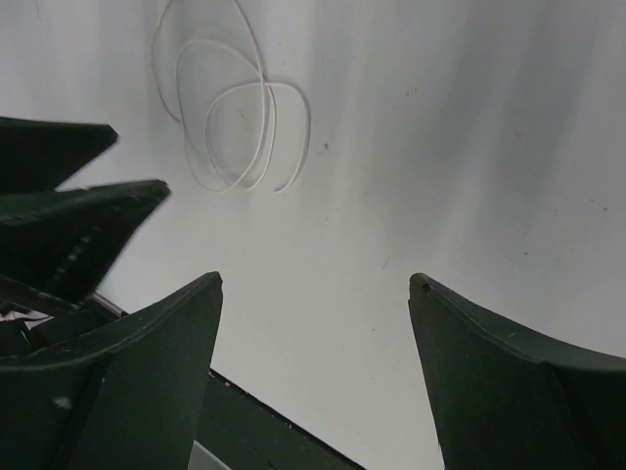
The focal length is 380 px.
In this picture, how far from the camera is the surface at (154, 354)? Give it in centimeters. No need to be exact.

9 centimeters

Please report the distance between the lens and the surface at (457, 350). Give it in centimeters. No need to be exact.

10 centimeters

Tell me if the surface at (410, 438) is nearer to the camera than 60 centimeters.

yes

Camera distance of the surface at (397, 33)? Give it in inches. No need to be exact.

8 inches

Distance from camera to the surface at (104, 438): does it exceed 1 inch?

yes

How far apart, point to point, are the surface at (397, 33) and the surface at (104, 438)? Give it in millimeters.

203 millimeters

